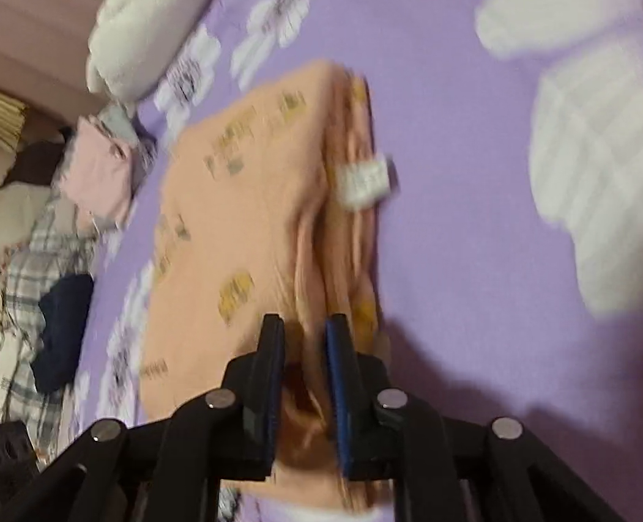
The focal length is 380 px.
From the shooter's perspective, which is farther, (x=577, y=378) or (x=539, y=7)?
(x=539, y=7)

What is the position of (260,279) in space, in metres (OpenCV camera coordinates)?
(-0.024, 0.007, 0.145)

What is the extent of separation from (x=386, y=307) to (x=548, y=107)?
0.306 feet

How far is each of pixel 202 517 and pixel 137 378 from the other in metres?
0.341

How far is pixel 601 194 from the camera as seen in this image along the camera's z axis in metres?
0.085

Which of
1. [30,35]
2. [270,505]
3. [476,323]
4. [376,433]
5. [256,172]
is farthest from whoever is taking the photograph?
[30,35]

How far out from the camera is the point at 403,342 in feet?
0.421

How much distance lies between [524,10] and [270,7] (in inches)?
16.70

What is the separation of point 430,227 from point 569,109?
6.7 cm

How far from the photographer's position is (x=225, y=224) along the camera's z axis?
0.177 m

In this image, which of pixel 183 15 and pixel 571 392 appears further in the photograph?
pixel 183 15

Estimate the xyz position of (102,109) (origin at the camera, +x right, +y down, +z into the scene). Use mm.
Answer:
(-1063, -724, 1500)

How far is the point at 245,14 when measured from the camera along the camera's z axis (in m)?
0.491

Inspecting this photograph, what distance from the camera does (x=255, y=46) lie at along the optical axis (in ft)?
1.316

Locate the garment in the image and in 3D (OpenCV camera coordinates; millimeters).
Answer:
(243, 224), at (-35, -16, 167)

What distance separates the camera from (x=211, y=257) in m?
0.177

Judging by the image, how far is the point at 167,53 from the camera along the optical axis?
0.589 meters

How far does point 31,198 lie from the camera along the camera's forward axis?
1257 millimetres

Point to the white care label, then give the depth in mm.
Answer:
[366, 181], 155 mm
